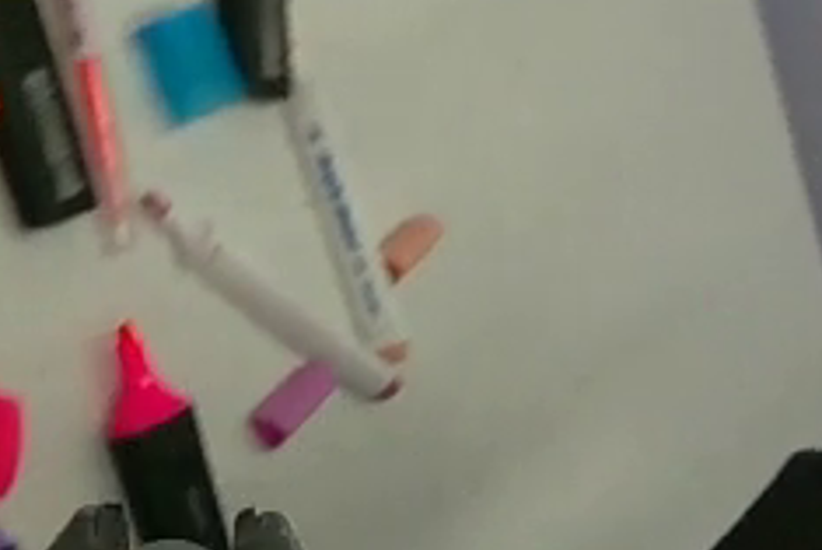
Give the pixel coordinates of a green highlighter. This image doesn't seem to have a green highlighter in it.
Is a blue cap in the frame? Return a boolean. True
